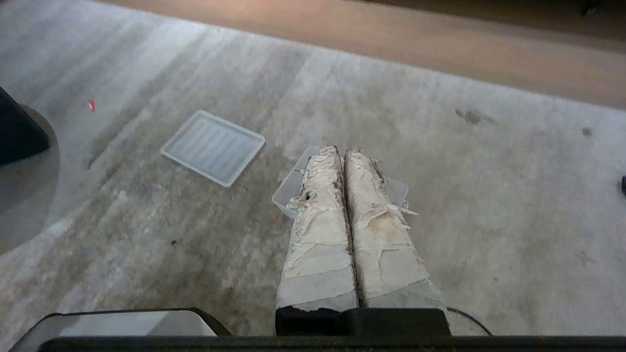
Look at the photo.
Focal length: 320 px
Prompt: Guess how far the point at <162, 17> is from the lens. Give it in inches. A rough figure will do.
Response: around 52 in

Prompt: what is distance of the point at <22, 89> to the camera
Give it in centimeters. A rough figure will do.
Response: around 117 cm

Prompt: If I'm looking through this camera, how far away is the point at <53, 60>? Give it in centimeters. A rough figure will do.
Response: around 124 cm

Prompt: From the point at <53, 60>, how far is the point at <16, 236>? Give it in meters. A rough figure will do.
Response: around 0.79 m

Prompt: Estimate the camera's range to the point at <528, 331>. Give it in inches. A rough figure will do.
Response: around 24 in

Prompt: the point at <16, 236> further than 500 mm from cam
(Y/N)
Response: Y

